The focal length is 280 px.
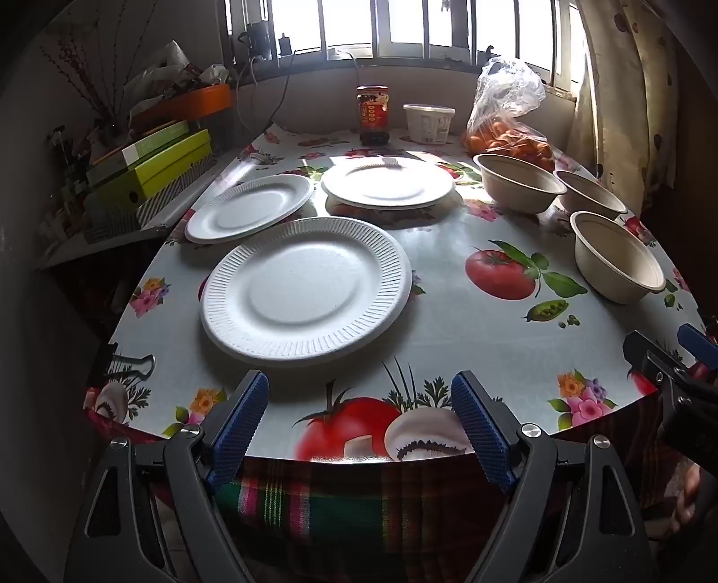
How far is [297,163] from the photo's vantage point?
1.537 feet

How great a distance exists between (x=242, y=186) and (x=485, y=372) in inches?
15.95

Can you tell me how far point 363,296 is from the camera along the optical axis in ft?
0.694

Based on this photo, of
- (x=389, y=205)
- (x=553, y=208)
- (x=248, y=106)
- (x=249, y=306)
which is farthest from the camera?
(x=248, y=106)

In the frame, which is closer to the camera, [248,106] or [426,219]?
[426,219]

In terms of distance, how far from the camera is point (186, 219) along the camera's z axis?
1.053ft

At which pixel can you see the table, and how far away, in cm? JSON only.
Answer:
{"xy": [449, 332], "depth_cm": 18.5}

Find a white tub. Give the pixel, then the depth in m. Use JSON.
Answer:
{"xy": [429, 122], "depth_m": 0.494}

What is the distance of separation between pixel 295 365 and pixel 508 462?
0.130 metres

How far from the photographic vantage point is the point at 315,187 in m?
0.371

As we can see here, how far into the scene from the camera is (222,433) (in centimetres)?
7.1

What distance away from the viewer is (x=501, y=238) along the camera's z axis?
0.262 meters

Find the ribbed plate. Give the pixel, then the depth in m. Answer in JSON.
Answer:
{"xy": [305, 287], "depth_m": 0.225}

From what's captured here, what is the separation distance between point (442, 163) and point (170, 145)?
0.566m

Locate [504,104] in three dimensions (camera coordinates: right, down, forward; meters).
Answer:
(0.307, -0.410, 0.404)

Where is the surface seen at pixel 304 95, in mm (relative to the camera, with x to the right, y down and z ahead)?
(-146, -576, 605)

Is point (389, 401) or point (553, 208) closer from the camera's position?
point (389, 401)

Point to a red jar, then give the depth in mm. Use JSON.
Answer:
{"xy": [373, 115], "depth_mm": 482}

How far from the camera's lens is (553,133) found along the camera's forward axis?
58.7 centimetres

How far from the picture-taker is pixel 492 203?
1.046ft

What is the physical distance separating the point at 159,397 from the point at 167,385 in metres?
0.012
